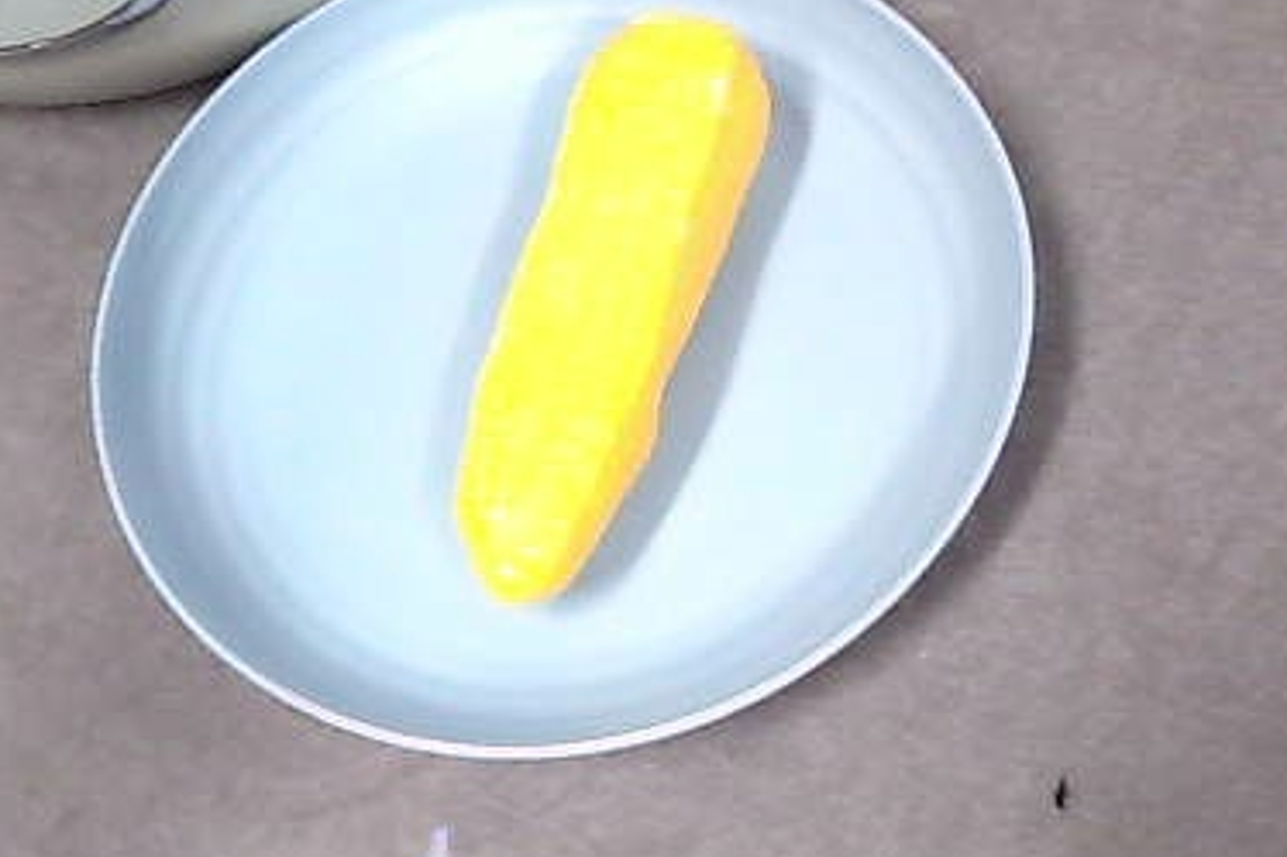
Is the plate near (263,387) or the corn the larger object in real life? plate
If the robot picked up the corn, would it need to carry it left or right to reach the plate near (263,387)? left
